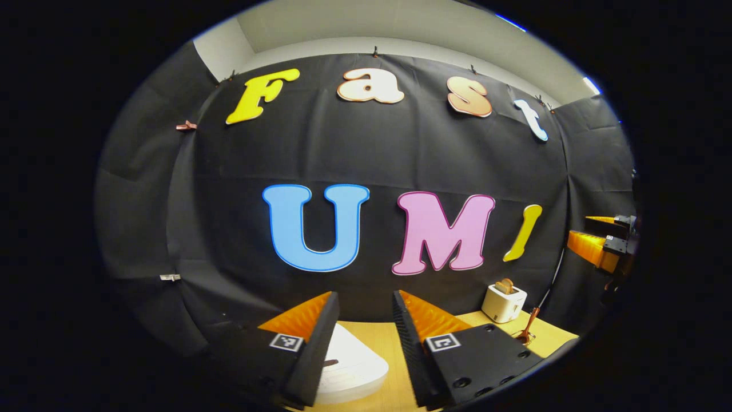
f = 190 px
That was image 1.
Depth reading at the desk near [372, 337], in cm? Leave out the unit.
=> 54.9
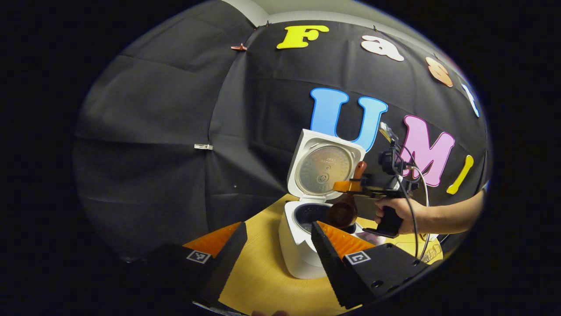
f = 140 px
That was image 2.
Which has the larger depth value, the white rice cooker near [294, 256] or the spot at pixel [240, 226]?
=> white rice cooker near [294, 256]
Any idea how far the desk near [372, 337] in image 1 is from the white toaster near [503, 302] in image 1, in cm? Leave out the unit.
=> 54.8
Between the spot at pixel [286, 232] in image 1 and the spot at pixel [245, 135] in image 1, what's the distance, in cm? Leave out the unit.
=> 42.8
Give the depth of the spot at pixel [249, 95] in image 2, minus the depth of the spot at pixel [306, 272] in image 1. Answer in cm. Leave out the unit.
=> 11.5
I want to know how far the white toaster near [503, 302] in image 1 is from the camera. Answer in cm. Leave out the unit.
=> 47.5
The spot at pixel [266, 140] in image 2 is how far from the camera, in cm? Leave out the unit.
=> 69.3
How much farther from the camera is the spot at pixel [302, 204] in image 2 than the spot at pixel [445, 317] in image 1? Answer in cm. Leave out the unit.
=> 36.6
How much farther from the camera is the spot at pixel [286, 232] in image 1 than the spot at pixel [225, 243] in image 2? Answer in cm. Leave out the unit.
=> 44.4
